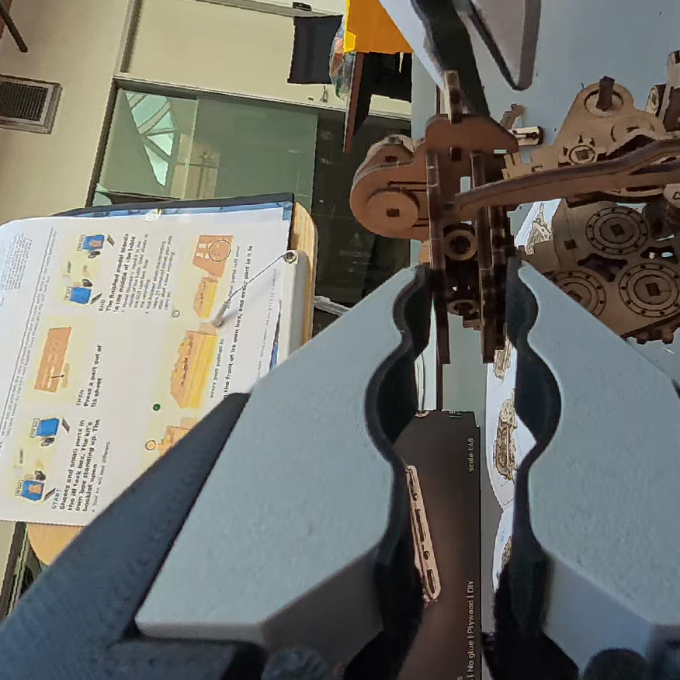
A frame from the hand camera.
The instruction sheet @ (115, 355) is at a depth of 62.3 cm.
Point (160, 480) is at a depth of 8.8 cm.
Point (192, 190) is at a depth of 494.4 cm.
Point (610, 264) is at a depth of 15.6 cm.
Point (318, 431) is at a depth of 9.1 cm.
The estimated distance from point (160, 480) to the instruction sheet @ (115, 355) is 56.0 cm.
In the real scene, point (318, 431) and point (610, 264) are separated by 10.5 cm, point to point.
